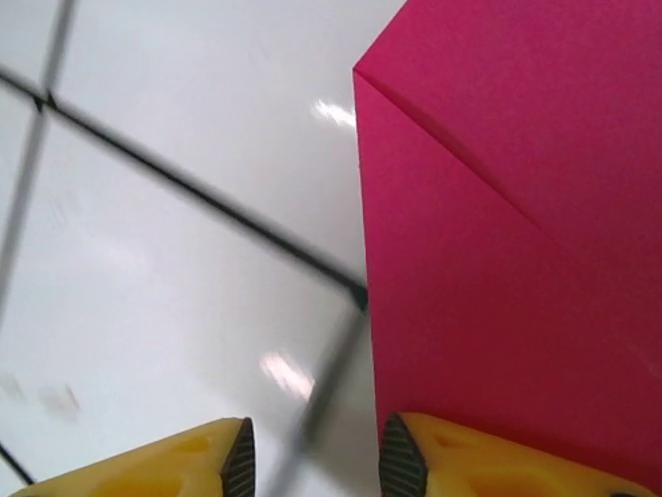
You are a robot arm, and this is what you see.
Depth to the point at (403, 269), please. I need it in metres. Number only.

0.089

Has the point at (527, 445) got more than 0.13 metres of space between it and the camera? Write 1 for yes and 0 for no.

0

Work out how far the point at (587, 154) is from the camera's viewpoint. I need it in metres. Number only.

0.073

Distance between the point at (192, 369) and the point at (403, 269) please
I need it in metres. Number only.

0.055

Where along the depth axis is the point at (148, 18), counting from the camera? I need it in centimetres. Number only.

11.3

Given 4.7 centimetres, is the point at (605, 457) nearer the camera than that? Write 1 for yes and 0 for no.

0

